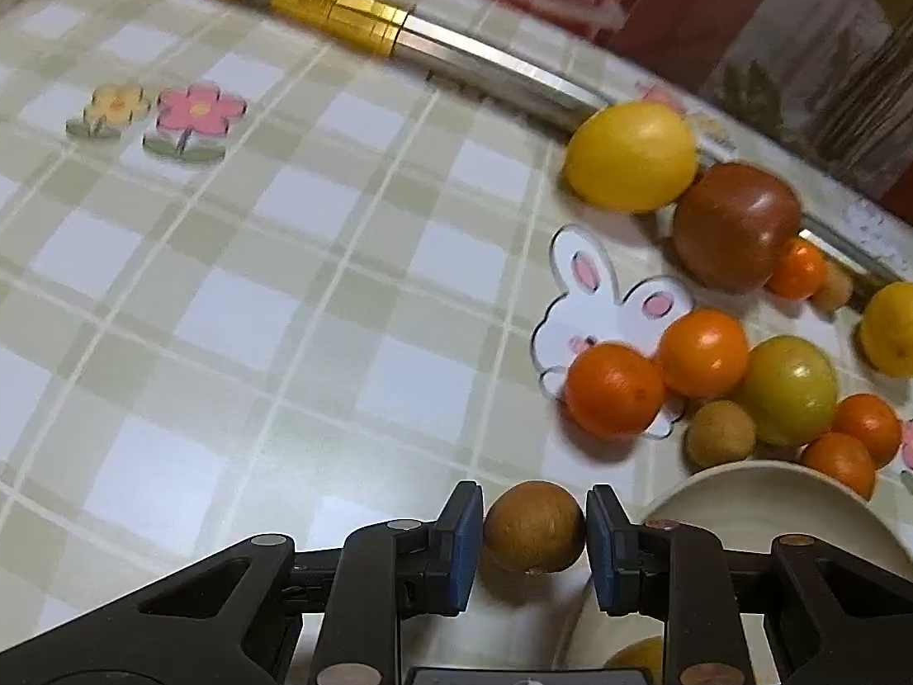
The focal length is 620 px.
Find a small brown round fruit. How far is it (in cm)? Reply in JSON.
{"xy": [535, 528], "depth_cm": 13.6}
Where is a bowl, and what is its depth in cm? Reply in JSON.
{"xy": [757, 493], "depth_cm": 20.8}
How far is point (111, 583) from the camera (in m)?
0.127
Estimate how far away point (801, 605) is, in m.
0.073
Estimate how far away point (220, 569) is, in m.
0.085
